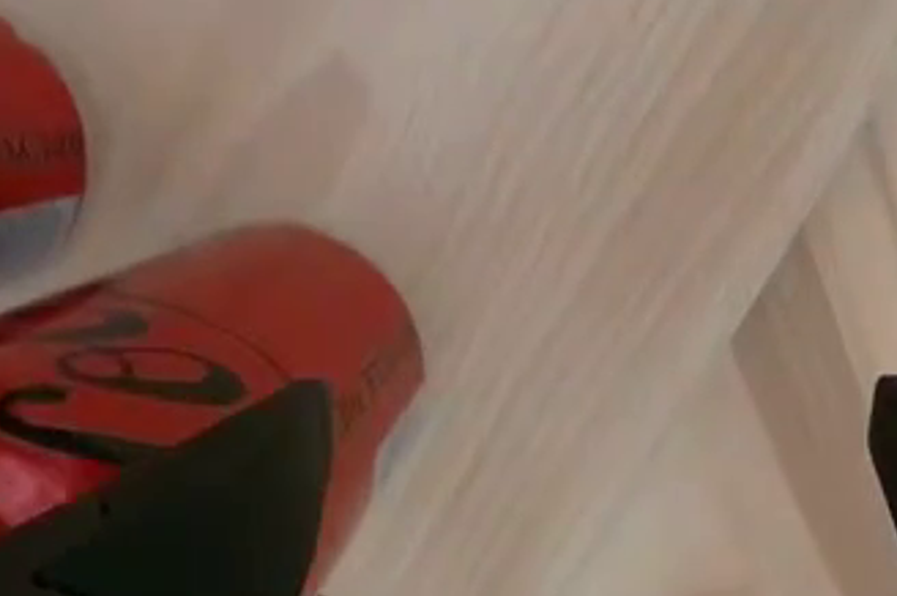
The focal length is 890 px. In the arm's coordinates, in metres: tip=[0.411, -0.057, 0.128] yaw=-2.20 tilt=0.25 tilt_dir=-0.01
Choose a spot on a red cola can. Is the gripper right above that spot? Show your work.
Red cola can: at (75, 416)
Spot straight below the gripper: (639, 280)
Error right in the picture ≈ -0.063 m
Error up in the picture ≈ 0.000 m
Picture right, in the arm's axes = (cos(yaw), sin(yaw)) = (cos(-2.20), sin(-2.20)) = (-0.589, -0.808)
Picture up, in the arm's axes = (-sin(yaw), cos(yaw)) = (0.808, -0.589)
Move = error right × picture right + error up × picture up = -0.063 × (-0.589, -0.808) + 0.000 × (0.808, -0.589) = (0.037, 0.051) m
Goal = tip + move = (0.411, -0.057) + (0.037, 0.051) = (0.448, -0.006) m
Distance to move = √(0.037² + 0.051²) = 0.063 m
Lined up (within 0.02 m)? 0.063 ≥ 0.02, so no
